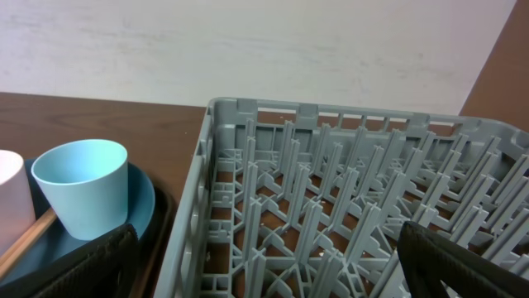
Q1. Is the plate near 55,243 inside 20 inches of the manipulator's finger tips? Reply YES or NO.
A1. YES.

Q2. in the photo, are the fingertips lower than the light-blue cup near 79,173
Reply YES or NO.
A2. YES.

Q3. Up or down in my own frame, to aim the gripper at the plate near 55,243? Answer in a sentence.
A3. Go down.

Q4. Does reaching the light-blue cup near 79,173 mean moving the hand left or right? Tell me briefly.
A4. Confirmed: left.

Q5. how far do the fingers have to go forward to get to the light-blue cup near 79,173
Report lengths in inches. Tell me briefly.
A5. 6.6 inches or so.

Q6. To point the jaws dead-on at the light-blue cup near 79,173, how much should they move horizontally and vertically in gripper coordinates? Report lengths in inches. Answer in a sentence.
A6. Shift 7.5 inches left and 2.7 inches down.

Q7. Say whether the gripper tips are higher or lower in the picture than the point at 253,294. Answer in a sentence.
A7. The gripper tips are higher in the picture.

